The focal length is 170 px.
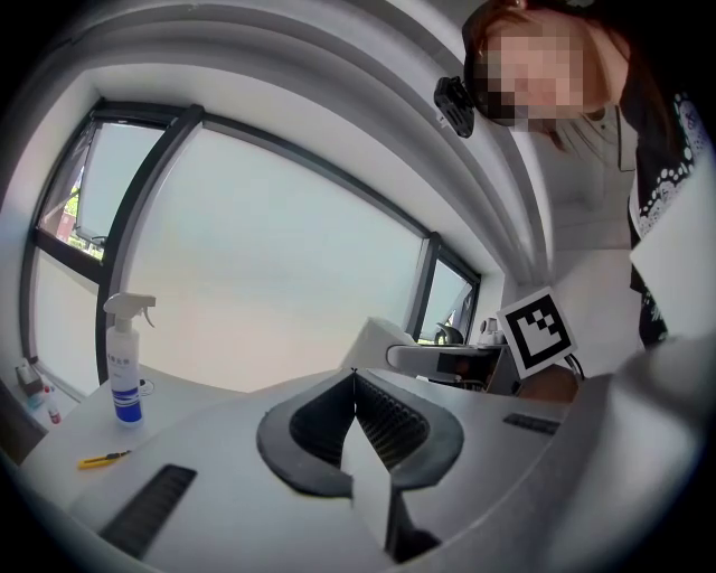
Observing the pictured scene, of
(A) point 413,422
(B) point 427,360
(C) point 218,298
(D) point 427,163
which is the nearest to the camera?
(A) point 413,422

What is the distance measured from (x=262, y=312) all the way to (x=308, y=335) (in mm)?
254

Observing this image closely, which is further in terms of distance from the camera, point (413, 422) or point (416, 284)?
point (416, 284)

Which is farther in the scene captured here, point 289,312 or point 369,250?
point 369,250

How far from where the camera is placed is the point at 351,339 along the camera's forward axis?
3.148 ft

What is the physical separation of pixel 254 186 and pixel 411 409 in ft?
3.151

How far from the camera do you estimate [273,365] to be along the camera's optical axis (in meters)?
0.743

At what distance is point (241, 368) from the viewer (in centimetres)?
66.4

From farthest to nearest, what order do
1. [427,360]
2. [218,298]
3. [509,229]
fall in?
[509,229]
[218,298]
[427,360]

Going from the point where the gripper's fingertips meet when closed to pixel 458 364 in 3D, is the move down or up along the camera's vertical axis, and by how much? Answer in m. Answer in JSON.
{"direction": "down", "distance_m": 0.022}

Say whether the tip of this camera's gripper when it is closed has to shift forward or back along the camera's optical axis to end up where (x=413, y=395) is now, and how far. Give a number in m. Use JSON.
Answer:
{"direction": "back", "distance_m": 0.040}

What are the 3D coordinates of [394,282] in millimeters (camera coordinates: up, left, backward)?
(25, -248, -1103)

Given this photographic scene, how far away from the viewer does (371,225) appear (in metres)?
1.002

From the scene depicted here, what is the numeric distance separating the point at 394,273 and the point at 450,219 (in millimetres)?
499

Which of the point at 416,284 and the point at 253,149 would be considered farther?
the point at 416,284

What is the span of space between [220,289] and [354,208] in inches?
31.87

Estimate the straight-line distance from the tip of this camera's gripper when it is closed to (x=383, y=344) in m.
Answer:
0.095

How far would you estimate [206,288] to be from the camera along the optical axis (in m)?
0.590

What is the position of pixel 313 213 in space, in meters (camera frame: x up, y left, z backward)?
(0.382, 0.225, -0.825)

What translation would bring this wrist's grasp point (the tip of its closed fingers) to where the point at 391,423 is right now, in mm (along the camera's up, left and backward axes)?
(-14, -9, 41)

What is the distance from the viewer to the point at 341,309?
3.026 ft

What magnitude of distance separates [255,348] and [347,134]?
104.1cm

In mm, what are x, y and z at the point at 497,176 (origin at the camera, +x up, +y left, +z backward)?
(611, -776, -673)

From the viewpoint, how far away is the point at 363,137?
0.566m

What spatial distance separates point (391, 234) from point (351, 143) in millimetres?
599

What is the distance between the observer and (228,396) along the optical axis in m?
0.335

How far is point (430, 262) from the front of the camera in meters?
1.125
